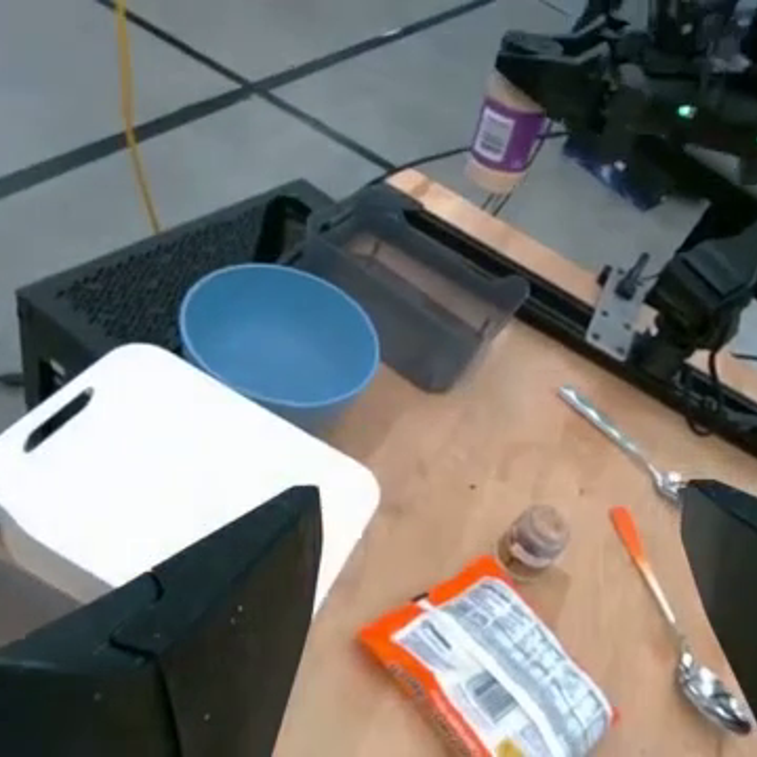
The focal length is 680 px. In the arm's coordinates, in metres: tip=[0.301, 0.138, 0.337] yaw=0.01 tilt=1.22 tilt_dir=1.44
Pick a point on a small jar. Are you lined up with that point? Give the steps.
Small jar: at (535, 539)
Going straight down, the gripper lands: below the picture
Offset right in the picture ≈ 0.171 m
Offset up in the picture ≈ 0.226 m
Picture right, in the arm's axes = (cos(yaw), sin(yaw)) = (cos(0.01), sin(0.01)) = (1.000, 0.010)
Picture up, in the arm's axes = (-sin(yaw), cos(yaw)) = (-0.010, 1.000)
Move = offset right · picture right + offset up · picture up = 0.171 · (1.000, 0.010) + 0.226 · (-0.010, 1.000) = (0.169, 0.228) m
New position = tip + move = (0.301, 0.138) + (0.169, 0.228) = (0.470, 0.366) m
Length of the move = √(0.169² + 0.228²) = 0.284 m
Lined up (within 0.02 m)? 0.284 ≥ 0.02, so no
